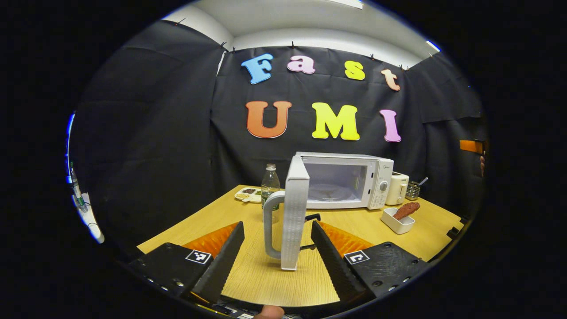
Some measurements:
Is point (181, 207) more distant from the camera than 40 centimetres? (Y/N) Answer: Y
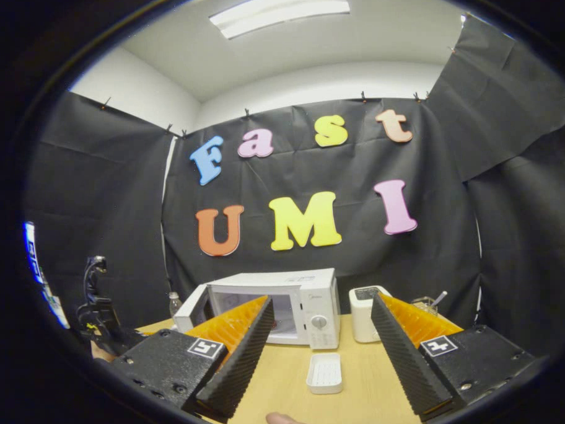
Is the round knob at (319, 322) more distant from the camera than 80 centimetres? (Y/N) Answer: N
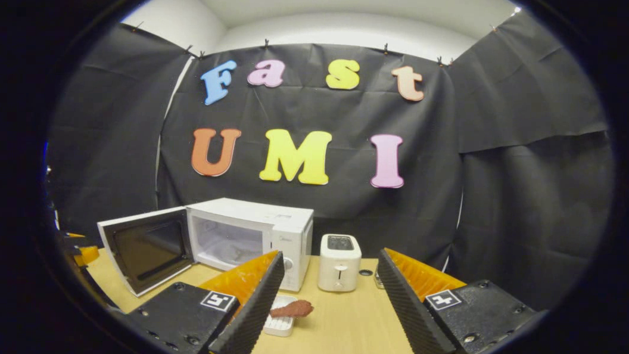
Is point (216, 75) more distant from the camera than 200 centimetres? (Y/N) Answer: N
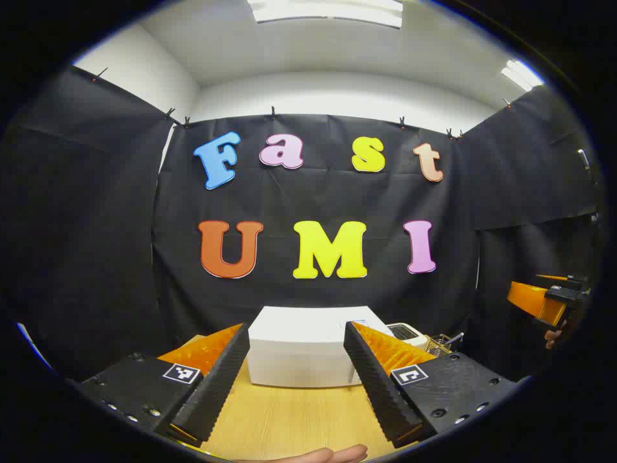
Is the white microwave at (306, 347) more distant from the camera than 19 centimetres? (Y/N) Answer: Y
